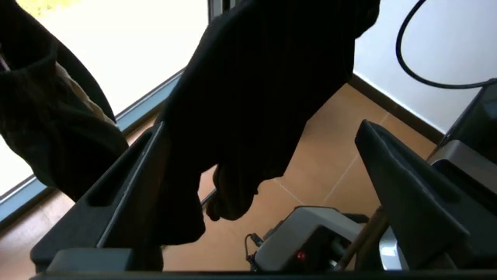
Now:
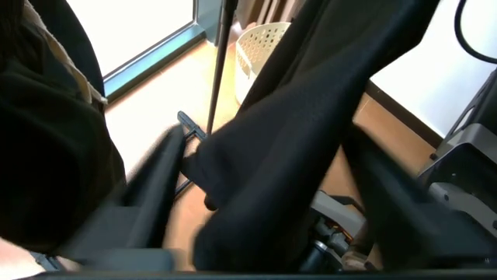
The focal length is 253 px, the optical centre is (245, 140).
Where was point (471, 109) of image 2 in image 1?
[456, 125]
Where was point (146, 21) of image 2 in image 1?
[167, 53]
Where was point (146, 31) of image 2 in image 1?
[167, 62]
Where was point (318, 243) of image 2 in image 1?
[330, 261]
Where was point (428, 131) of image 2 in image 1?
hidden
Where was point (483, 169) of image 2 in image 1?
[462, 185]
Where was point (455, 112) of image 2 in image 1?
hidden
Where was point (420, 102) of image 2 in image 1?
[440, 115]
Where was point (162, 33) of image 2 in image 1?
[182, 62]
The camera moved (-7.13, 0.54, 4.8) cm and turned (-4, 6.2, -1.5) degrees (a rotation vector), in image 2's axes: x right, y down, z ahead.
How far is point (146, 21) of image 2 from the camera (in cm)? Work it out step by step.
Match in image 1: (167, 53)
Lens distortion: small
With the camera's turn undone = (167, 53) rotated by (4, -6.2, 1.5) degrees = (136, 26)
Shift in x = 136 - 146 = -10 px
Pixels from centre = 136 - 245 = -109 px
Depth = (focal length · move right - pixels from centre · move ahead) / shift = (253 · (-7.13) - (-109) · 4.8) / (-10) = (-1803.89 - (-523.2)) / (-10) = -1280.69 / (-10) = 128.1 cm
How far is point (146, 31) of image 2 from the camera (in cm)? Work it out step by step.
Match in image 1: (167, 62)
Lens distortion: small
With the camera's turn undone = (167, 62) rotated by (4, -6.2, 1.5) degrees = (136, 36)
Shift in x = 136 - 146 = -10 px
Pixels from centre = 136 - 245 = -109 px
Depth = (focal length · move right - pixels from centre · move ahead) / shift = (253 · (-7.13) - (-109) · 4.8) / (-10) = (-1803.89 - (-523.2)) / (-10) = -1280.69 / (-10) = 128.1 cm
